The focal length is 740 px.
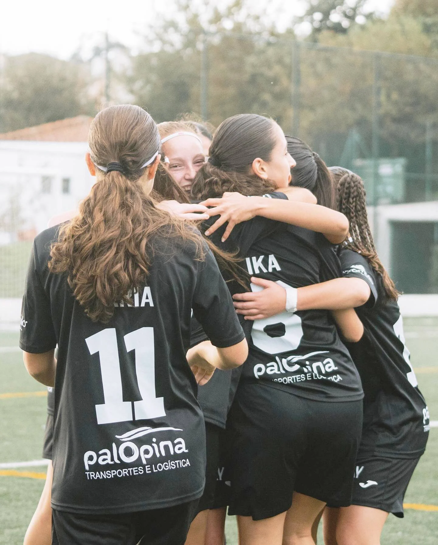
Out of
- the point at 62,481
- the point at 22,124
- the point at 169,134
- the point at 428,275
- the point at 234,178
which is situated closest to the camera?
the point at 62,481

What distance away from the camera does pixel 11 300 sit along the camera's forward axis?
16.8 metres

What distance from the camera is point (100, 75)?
94.0ft

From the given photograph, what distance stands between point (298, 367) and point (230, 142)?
80 cm

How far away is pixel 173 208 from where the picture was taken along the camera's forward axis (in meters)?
2.19

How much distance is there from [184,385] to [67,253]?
1.55 ft

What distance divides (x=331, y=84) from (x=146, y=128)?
22.2 m

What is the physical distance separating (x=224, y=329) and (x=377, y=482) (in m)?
1.18

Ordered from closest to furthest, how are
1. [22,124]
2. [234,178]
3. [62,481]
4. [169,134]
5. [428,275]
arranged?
[62,481], [234,178], [169,134], [428,275], [22,124]

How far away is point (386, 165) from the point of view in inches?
858

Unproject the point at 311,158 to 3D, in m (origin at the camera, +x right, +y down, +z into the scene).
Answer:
(0.35, -0.43, 2.79)

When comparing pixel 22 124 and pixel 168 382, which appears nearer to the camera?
pixel 168 382

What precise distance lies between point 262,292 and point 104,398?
0.74 meters

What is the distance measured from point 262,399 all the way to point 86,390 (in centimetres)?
74

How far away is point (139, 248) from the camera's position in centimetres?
190

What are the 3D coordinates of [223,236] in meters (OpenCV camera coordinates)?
(0.01, -0.12, 2.42)

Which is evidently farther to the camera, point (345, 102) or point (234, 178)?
point (345, 102)

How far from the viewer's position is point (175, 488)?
1919 millimetres

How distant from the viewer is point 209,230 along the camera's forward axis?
7.75ft

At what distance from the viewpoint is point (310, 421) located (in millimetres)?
2449

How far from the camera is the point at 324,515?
3.14 m

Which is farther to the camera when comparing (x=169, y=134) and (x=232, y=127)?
(x=169, y=134)

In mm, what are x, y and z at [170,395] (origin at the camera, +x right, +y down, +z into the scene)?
(-127, 323, 1953)
